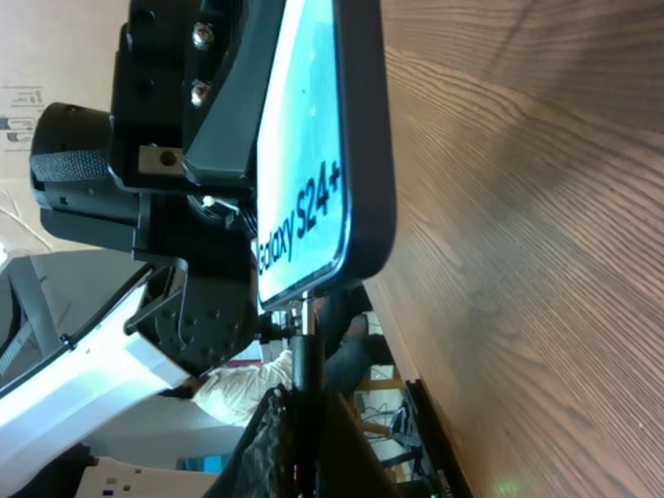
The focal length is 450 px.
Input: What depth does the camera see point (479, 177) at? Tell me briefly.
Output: The camera sees point (479, 177) at a depth of 368 millimeters.
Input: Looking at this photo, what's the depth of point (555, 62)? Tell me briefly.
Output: The camera sees point (555, 62) at a depth of 271 millimeters.
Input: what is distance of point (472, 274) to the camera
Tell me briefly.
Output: From where the picture was taken, point (472, 274) is about 393 millimeters away.
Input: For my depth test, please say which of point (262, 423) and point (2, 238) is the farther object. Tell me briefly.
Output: From the camera's viewpoint, the farther of point (262, 423) and point (2, 238) is point (2, 238).
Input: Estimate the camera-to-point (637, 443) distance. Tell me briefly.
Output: Point (637, 443) has a depth from the camera of 233 millimeters.
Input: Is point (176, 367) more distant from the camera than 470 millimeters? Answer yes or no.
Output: no
